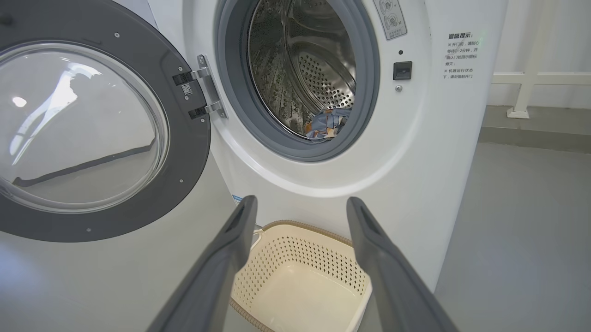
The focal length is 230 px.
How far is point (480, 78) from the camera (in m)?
0.228
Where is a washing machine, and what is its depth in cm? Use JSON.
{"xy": [169, 99], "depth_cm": 42.7}
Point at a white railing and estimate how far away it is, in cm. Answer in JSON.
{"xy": [530, 77], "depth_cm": 75.6}
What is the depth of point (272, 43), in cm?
58.8
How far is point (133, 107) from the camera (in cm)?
39.0
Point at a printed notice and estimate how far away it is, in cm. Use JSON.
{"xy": [462, 43], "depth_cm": 22.1}
